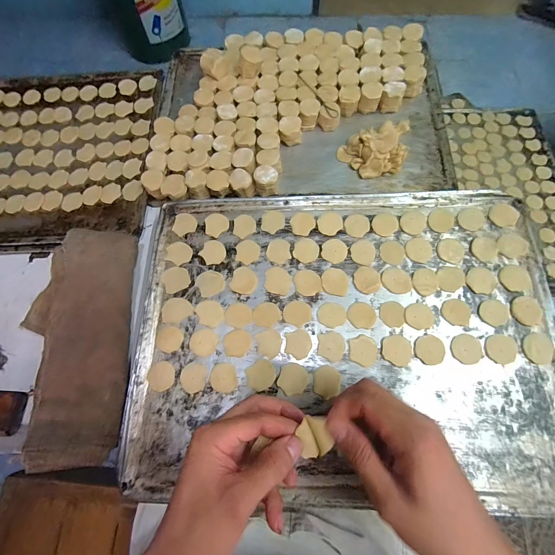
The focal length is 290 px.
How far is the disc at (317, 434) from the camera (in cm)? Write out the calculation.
Opposite edges: (314, 416), (314, 458)
Physical span ≈ 3.6 cm
Apparent span = 458 - 416 = 42 px
Distance = focal length * physical span / apparent span = 290 * 3.6 / 42 = 24.9 cm
